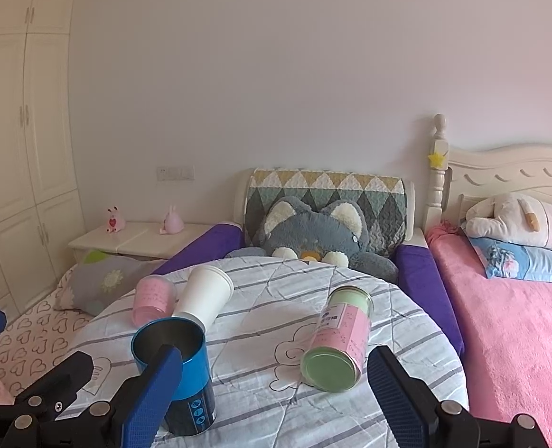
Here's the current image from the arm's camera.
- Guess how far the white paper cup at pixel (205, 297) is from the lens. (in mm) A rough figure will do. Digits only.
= 382
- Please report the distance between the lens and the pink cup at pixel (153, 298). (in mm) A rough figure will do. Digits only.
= 374
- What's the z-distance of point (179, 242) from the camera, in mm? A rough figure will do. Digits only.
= 1355
